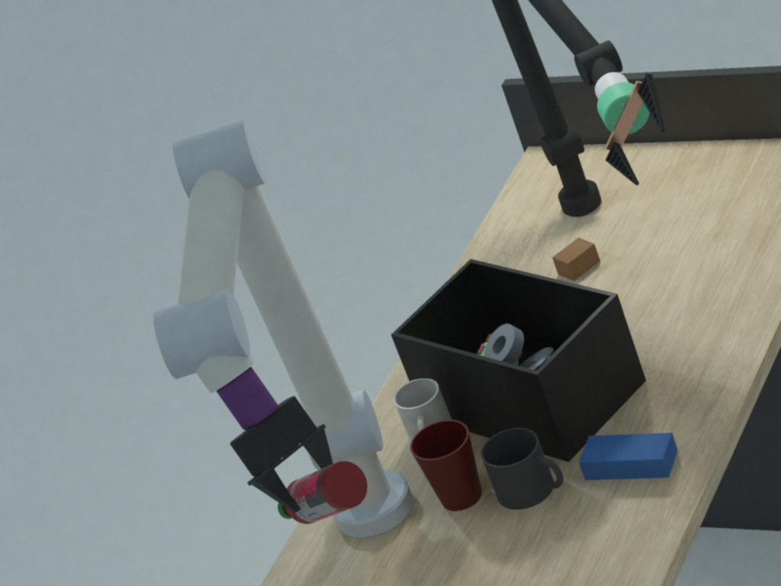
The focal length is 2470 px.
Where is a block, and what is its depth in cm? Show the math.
Pixel: (628, 456)
Opposite edges: (580, 458), (675, 454)
Span in the image = √((675 - 580)² + (458 - 454)²) = 95 px
True span ≈ 13.9 cm
Depth = focal length × true span / span in the image = 2470 × 13.9 / 95 = 361.4 cm
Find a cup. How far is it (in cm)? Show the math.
Pixel: (448, 463)
Opposite edges: (431, 423), (472, 505)
Span in the image = √((472 - 431)² + (505 - 423)²) = 92 px
True span ≈ 13.6 cm
Depth = focal length × true span / span in the image = 2470 × 13.6 / 92 = 365.1 cm
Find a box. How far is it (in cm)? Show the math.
Pixel: (576, 259)
Opposite edges: (557, 273), (594, 245)
Span in the image = √((594 - 557)² + (273 - 245)²) = 46 px
True span ≈ 7.5 cm
Depth = focal length × true span / span in the image = 2470 × 7.5 / 46 = 402.7 cm
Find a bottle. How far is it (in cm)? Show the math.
Pixel: (326, 492)
Opposite edges: (312, 472), (330, 515)
Span in the image = √((330 - 312)² + (515 - 472)²) = 47 px
True span ≈ 6.0 cm
Depth = focal length × true span / span in the image = 2470 × 6.0 / 47 = 315.3 cm
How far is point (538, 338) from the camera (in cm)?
390.3
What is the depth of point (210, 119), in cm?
694.6
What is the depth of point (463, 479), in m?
3.644
